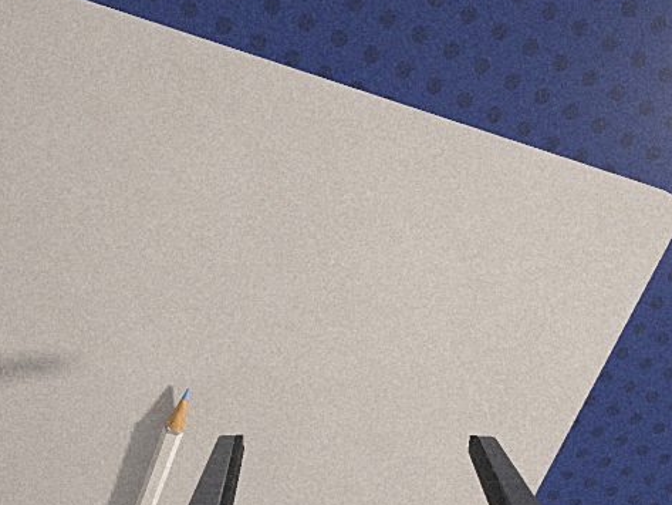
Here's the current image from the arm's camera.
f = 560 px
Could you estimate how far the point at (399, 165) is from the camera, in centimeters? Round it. 20 centimeters
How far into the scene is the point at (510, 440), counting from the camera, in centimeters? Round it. 24 centimeters
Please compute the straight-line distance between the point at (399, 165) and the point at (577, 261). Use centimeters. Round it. 8 centimeters
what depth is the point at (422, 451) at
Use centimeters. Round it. 24 centimeters
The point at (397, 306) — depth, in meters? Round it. 0.22 meters
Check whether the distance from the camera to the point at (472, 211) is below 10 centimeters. Nope
